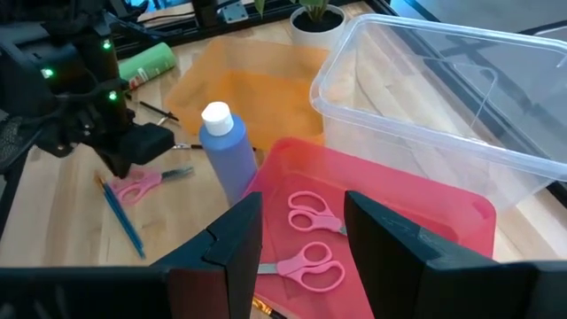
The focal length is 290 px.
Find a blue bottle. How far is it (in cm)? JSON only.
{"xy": [223, 136], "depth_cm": 28.6}
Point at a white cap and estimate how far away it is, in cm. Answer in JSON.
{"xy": [217, 118], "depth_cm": 27.3}
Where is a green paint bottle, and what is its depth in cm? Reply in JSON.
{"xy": [151, 62], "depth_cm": 55.5}
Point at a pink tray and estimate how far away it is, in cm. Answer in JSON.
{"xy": [304, 167], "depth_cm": 40.5}
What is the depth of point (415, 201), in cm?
35.6
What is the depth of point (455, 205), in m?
0.327
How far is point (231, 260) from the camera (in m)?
0.062
